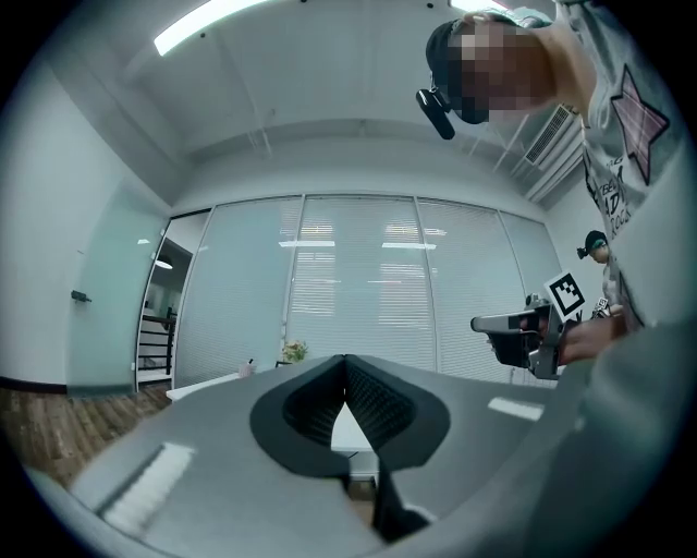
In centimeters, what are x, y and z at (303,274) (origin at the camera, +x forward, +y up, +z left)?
(126.8, 2.3, 33.6)

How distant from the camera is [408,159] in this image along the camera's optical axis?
1.73 meters

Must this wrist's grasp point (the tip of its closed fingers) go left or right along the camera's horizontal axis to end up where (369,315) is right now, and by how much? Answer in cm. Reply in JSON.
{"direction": "right", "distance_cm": 16.3}

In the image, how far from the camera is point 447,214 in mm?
1451

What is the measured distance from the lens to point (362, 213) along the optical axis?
145.5cm

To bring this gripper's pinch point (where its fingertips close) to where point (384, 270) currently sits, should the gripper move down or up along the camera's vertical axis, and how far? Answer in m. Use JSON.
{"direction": "up", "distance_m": 0.102}

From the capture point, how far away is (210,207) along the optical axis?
5.063ft

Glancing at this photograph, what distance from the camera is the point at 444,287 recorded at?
120.5cm

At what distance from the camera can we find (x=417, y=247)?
1.32 metres

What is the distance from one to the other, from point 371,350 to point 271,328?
0.74 meters

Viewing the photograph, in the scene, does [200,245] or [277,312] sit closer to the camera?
[277,312]

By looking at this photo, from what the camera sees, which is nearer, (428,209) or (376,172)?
(428,209)

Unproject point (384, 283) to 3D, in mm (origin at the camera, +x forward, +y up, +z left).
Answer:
(1228, -52, -297)

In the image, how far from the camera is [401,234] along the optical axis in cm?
137.0

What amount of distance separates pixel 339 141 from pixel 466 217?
1.89m

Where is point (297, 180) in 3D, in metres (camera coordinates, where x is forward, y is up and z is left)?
(1.611, 1.062, 0.527)

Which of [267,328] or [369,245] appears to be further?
[369,245]

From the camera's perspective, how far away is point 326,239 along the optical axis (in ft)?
4.49

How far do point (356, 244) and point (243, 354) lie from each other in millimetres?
1256

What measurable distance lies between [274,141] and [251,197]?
117.4cm

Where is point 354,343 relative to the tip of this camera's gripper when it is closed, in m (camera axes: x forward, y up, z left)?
(0.982, -0.412, -0.051)

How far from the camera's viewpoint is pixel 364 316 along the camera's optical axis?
3.785ft

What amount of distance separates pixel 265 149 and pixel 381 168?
1.68m

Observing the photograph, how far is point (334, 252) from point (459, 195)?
156.9 centimetres

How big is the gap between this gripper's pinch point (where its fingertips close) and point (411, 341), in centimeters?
115.2
